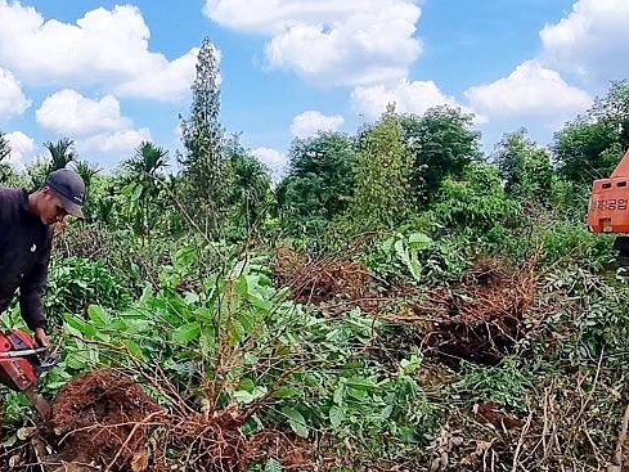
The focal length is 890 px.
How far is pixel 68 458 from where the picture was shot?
3.87m

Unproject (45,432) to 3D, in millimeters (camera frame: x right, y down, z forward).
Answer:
(-1228, 901, 4053)

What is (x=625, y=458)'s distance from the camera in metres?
4.12

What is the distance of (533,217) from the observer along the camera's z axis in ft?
47.9

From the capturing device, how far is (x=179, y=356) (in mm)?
4325

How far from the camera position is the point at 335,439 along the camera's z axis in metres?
4.23

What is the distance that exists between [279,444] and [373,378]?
0.75m

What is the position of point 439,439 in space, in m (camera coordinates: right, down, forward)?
(0.60, 0.97, 4.20)

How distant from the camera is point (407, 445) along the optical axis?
4.54 metres

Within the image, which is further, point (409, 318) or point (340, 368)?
point (409, 318)

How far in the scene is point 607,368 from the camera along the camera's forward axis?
15.1 ft

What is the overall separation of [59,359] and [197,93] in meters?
16.5

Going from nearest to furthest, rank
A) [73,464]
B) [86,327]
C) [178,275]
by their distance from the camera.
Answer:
[73,464]
[86,327]
[178,275]

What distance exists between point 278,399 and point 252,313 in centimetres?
46

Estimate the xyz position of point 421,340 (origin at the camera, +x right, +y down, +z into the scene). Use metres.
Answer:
(0.81, 0.79, 6.67)

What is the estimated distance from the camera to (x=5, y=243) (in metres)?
4.14

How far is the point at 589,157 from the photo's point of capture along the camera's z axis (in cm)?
2580

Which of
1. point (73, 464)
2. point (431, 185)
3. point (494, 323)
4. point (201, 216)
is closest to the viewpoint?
point (73, 464)

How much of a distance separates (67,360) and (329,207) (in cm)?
1674

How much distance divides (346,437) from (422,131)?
17.3 m

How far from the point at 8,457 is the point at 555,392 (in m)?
2.67

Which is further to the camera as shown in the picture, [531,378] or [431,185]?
[431,185]

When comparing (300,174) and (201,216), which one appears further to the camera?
(300,174)
